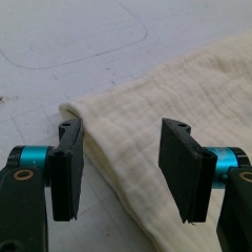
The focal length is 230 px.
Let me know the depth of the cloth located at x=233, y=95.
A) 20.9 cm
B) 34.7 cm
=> A)
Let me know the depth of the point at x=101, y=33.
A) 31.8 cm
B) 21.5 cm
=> B)
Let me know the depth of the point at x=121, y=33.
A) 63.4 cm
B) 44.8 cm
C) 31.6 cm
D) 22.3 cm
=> D)
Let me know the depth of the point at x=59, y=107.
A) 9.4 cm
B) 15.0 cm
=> B)
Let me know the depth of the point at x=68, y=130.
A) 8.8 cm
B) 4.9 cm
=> A)
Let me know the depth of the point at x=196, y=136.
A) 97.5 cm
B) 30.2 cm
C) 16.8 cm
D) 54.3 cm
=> C)
